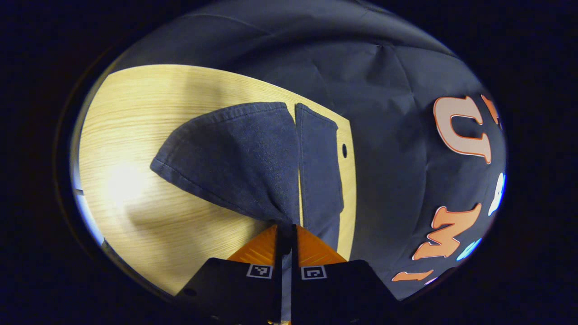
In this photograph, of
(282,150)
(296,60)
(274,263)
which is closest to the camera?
(274,263)

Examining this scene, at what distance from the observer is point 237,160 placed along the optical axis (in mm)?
150

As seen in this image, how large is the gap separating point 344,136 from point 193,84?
0.55 m

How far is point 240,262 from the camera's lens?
0.06 metres

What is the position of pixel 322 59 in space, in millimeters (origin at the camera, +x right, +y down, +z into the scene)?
(156, -561, 485)

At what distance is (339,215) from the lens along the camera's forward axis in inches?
16.98

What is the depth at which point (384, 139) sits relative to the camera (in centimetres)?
53.8

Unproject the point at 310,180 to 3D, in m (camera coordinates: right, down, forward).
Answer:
(0.046, 0.035, 0.297)

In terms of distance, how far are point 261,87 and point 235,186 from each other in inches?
7.03

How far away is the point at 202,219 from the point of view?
128 mm

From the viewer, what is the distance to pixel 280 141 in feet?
0.69

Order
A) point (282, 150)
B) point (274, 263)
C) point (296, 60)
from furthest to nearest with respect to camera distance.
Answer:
1. point (296, 60)
2. point (282, 150)
3. point (274, 263)

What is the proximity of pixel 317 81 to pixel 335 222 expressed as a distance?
2.267 ft

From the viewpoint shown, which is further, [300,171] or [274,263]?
[300,171]

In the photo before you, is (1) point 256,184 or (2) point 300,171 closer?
(1) point 256,184

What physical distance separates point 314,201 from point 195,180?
25.2 cm

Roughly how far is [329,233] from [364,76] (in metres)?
0.74

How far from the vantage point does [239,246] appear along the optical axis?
0.16 meters

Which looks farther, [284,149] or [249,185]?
[284,149]

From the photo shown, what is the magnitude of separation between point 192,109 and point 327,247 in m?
0.20

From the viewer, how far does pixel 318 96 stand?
0.64 meters

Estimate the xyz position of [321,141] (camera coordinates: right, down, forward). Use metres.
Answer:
(0.080, -0.068, 0.343)

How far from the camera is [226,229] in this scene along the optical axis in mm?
149
